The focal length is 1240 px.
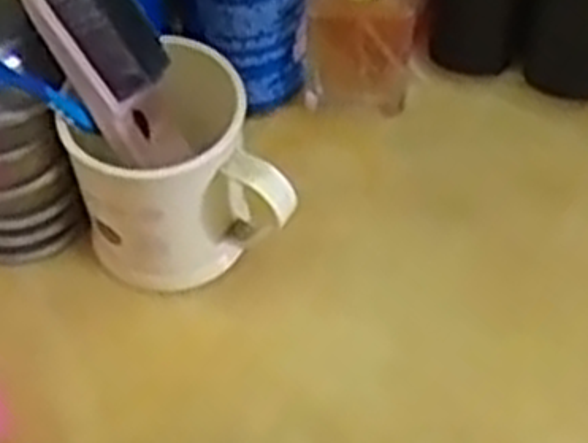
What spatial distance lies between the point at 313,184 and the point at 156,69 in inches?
4.94

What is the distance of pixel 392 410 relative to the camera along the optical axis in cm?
55.7

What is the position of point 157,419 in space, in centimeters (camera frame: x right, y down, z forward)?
(-6.2, 9.0, 56.1)

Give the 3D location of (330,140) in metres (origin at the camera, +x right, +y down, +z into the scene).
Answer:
(0.019, -0.042, 0.651)

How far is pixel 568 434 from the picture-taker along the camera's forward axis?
0.56 meters

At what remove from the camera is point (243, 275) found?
0.60 metres

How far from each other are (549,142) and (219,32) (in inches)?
6.96

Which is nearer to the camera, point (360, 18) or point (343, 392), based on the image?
point (343, 392)

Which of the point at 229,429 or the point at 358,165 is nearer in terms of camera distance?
the point at 229,429

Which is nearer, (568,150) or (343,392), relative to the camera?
(343,392)

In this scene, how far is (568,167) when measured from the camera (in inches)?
25.14

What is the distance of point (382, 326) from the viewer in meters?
0.59

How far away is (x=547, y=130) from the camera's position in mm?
652

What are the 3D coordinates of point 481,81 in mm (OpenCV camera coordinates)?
(98, -73, 671)

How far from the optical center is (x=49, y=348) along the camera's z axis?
0.58 metres

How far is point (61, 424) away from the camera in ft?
1.84

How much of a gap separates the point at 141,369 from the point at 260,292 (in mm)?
70

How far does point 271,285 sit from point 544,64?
187mm

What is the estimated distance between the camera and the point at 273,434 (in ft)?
1.81

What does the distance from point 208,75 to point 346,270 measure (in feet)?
0.38

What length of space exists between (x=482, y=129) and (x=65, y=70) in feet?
0.76
